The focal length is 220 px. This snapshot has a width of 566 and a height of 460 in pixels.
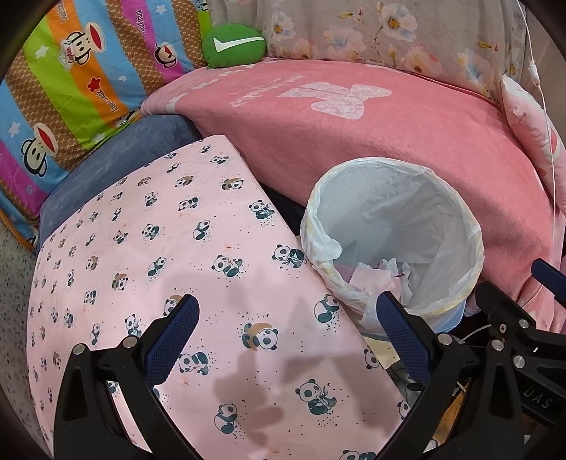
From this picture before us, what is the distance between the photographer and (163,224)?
0.289 metres

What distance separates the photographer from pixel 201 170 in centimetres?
36.0

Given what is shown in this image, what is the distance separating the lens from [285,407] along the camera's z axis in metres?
0.144

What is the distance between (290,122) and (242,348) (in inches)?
15.15

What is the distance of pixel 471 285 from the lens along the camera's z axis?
0.173 m

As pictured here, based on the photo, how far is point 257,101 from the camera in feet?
1.434

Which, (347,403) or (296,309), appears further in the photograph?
(296,309)

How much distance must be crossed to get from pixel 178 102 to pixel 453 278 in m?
0.893

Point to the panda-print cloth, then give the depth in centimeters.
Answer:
(148, 255), 25.7 centimeters

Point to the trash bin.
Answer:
(456,279)

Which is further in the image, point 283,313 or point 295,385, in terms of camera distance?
point 283,313

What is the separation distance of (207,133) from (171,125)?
6.41 inches

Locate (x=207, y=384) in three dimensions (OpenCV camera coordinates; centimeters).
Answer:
(-7.7, 14.5, 15.9)

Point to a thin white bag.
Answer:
[406, 205]

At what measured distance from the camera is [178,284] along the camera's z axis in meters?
0.227

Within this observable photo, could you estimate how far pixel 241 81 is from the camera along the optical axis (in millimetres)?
600

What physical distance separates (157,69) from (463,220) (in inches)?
48.84

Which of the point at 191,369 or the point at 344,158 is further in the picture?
the point at 344,158

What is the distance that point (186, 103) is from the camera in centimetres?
57.7

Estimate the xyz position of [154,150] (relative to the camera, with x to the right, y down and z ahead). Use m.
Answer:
(-0.448, -0.272, 0.596)
